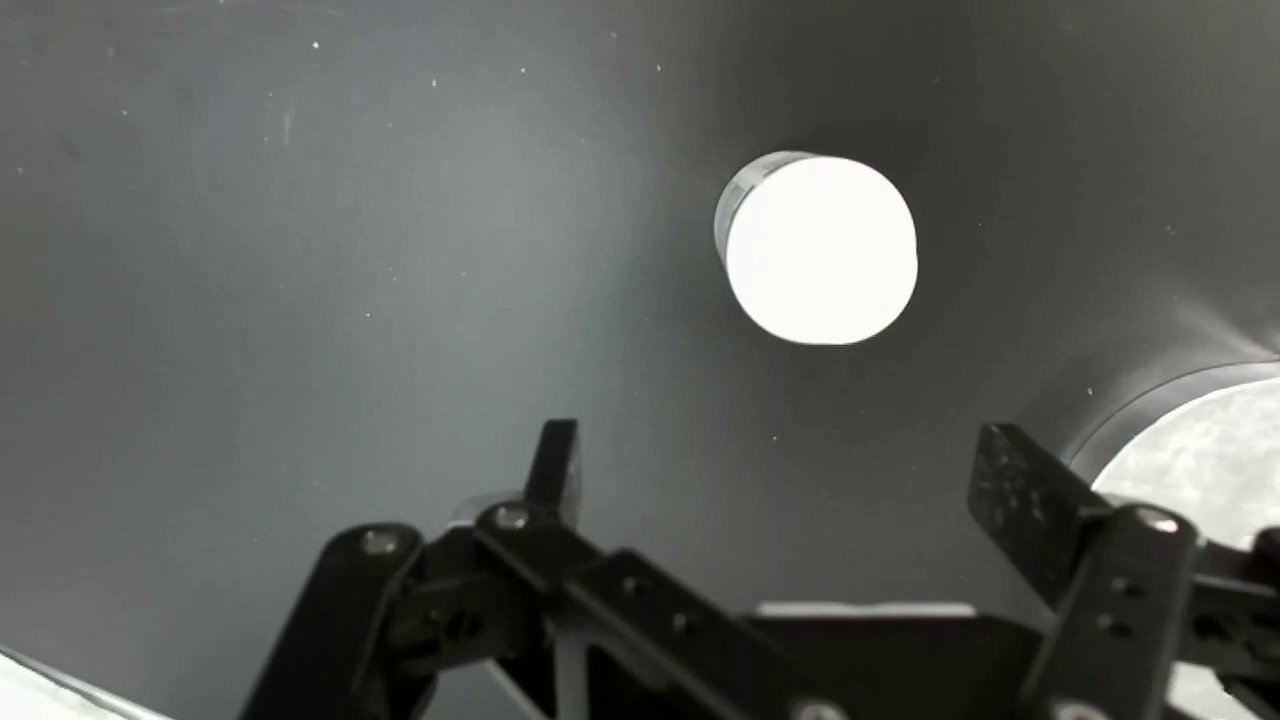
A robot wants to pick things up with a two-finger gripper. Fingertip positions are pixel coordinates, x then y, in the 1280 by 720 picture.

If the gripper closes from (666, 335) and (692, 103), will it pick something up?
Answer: No

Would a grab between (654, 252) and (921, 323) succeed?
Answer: Yes

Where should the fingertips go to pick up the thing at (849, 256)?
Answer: [[723, 322], [888, 143]]

